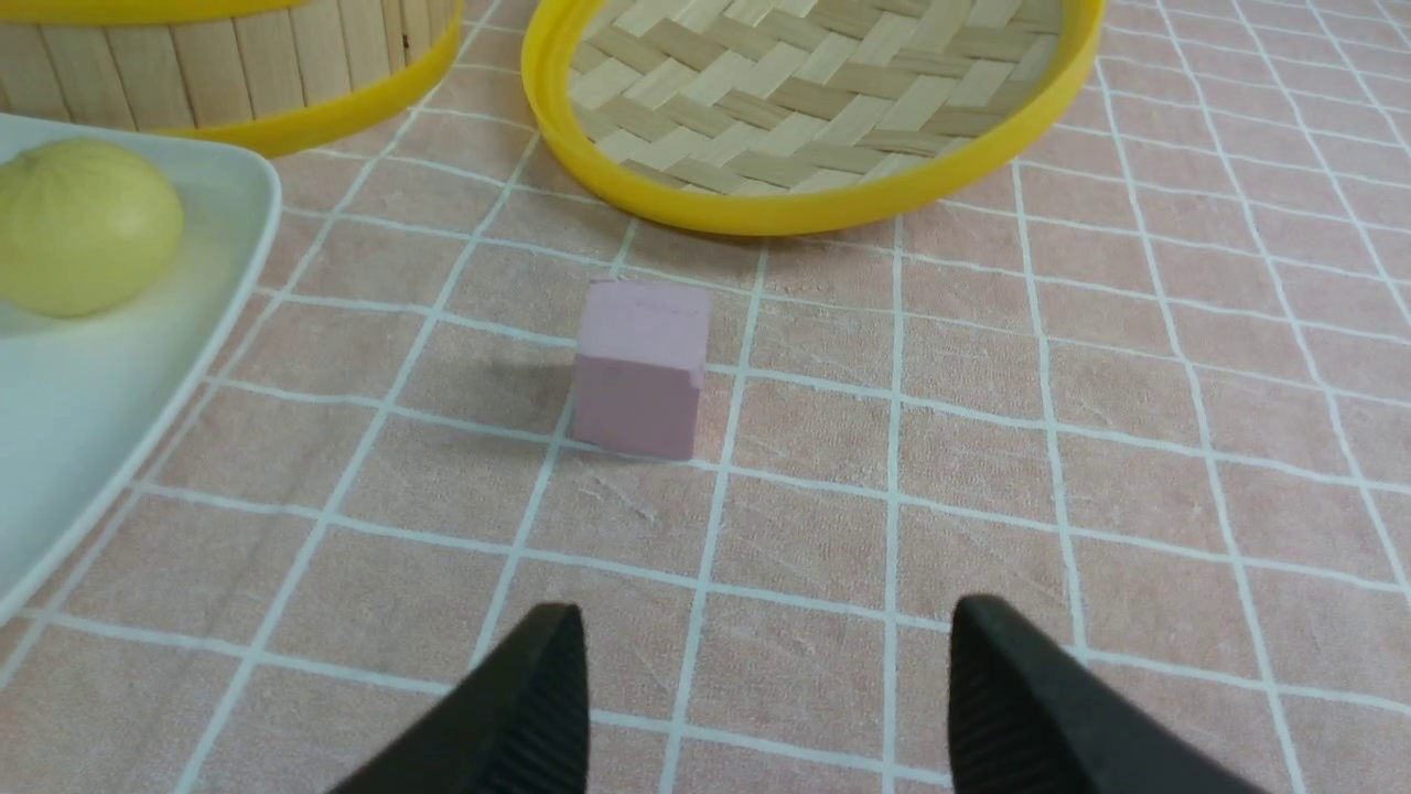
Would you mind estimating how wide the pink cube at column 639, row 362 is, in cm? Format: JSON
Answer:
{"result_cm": 3.4}
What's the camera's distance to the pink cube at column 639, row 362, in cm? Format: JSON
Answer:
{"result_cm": 25.9}
